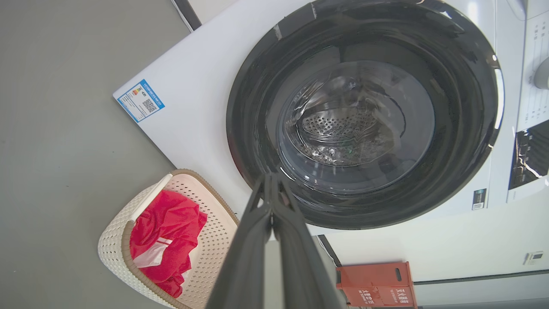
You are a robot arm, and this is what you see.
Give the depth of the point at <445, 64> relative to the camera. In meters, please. 0.305m.
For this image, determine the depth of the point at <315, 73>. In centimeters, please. 38.0cm.
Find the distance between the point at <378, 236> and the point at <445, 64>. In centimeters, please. 118.9cm.
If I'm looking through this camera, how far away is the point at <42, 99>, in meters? 0.389m.
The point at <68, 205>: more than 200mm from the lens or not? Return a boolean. True
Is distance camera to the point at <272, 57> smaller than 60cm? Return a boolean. True
